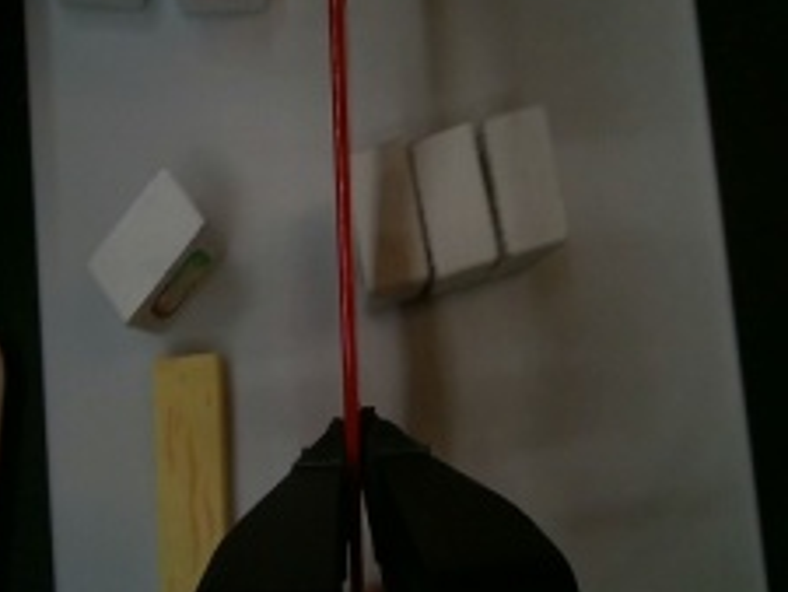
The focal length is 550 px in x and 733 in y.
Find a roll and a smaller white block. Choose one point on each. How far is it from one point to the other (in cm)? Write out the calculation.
Roll: at (453, 215), depth ≈ 18.2 cm
Smaller white block: at (152, 257), depth ≈ 18.9 cm
Difference in the image plane ≈ 10.3 cm
Depth difference = 18.9 - 18.2 = 0.7 cm
Total distance = √(difference in the image plane² + depth difference²) = √(10.3² + 0.7²) = 10.3 cm
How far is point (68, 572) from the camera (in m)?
0.217
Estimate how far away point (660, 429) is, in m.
0.219
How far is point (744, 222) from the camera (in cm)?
22.3
